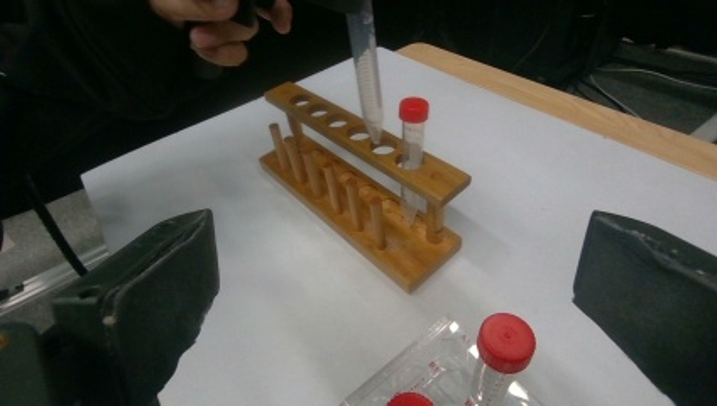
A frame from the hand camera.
In this image, the depth of the point at <584, 295> is roughly 3 inches.
In this image, the depth of the point at <313, 318> is roughly 12 inches.
In this image, the depth of the point at <470, 48> is roughly 64 inches.
In this image, the depth of the point at <514, 180> is roughly 15 inches.
In this image, the depth of the point at <298, 166> is roughly 15 inches.
In this image, the depth of the point at <36, 295> is roughly 45 inches.
The depth of the point at <658, 43> is 69 inches.
The straight-line distance between the point at <470, 48> and the point at <313, 318> is 64 inches.
